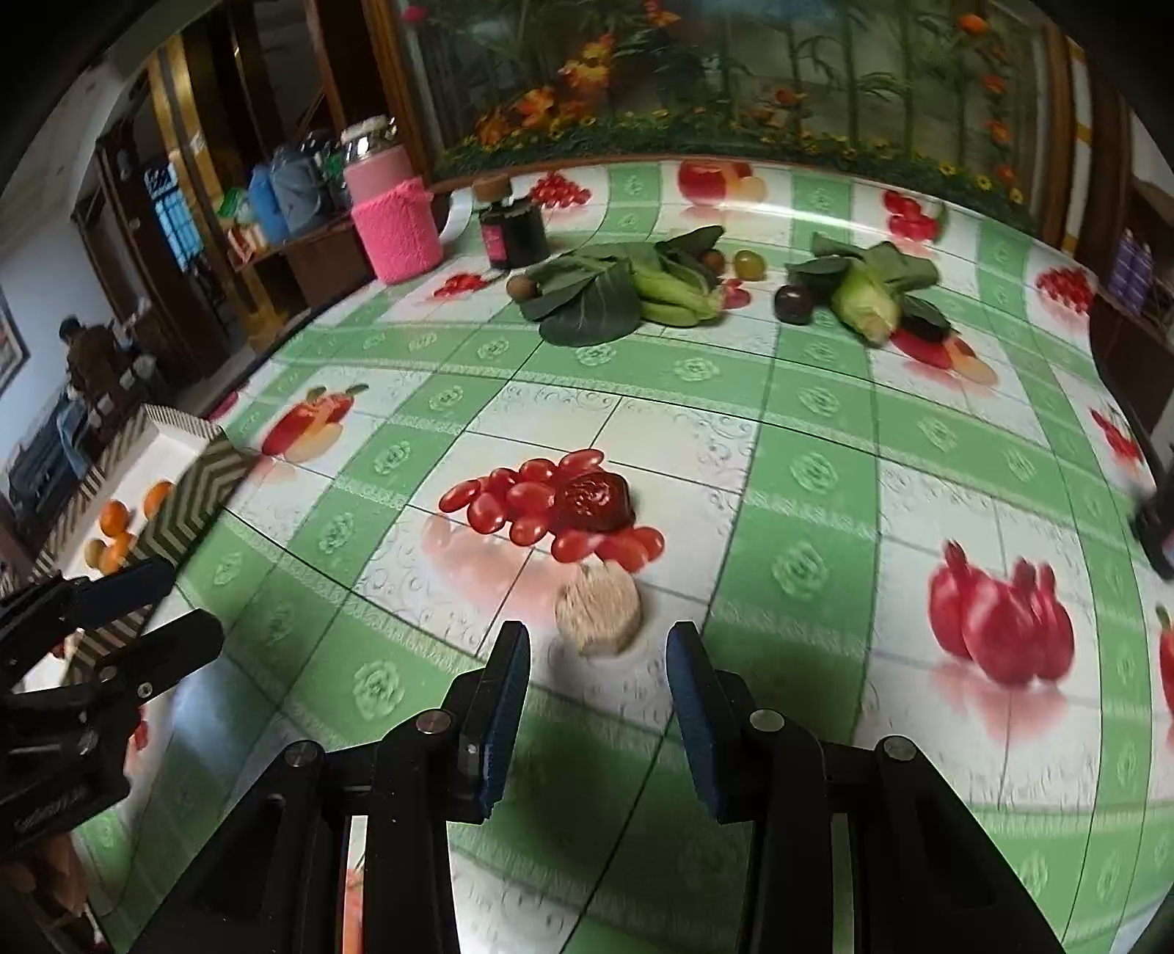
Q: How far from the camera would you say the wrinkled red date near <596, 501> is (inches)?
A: About 6.3 in
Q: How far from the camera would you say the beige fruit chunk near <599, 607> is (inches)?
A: About 5.2 in
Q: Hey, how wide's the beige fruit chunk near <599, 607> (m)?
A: About 0.027 m
